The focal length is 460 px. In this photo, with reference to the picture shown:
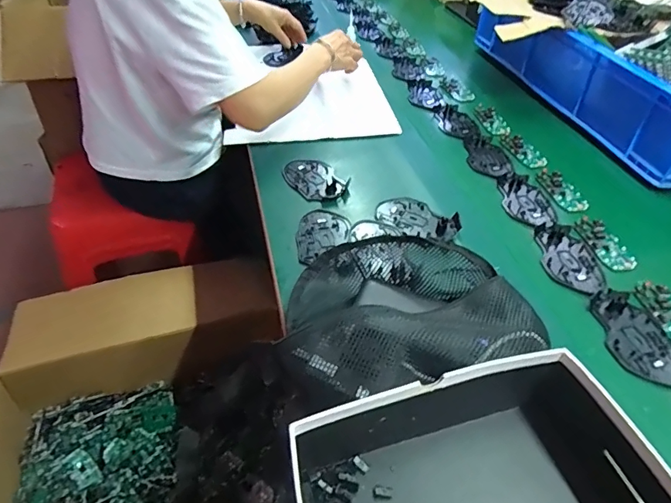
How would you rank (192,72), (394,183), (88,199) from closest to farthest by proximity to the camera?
(192,72), (394,183), (88,199)

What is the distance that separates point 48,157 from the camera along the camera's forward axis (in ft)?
4.169

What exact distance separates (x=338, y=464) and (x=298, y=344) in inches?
4.23

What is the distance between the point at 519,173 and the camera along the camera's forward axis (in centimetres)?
72.6

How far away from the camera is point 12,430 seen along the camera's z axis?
80.0cm

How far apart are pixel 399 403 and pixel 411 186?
439 mm

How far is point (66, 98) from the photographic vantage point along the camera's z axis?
103.4cm

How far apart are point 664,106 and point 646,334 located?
376 millimetres

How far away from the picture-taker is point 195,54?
2.124 feet

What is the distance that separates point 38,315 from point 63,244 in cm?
18.5

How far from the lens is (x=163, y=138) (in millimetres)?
840

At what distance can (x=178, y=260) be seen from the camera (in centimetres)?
104.9

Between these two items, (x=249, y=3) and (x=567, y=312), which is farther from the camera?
(x=249, y=3)

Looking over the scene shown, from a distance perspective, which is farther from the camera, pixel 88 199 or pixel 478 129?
pixel 88 199

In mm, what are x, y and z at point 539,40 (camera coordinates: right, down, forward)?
(413, -428, 891)

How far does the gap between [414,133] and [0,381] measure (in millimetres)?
822

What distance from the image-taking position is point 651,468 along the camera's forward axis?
34.2 centimetres

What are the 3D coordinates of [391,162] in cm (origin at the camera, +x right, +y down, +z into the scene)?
(9.5, -15.2, 76.5)

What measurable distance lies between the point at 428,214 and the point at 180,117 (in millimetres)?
488

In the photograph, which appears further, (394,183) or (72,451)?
(72,451)

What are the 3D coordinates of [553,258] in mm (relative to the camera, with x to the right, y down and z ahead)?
(284, 8, 596)

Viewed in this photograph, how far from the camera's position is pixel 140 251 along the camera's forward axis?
102.2cm

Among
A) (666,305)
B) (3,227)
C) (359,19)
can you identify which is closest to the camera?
(666,305)
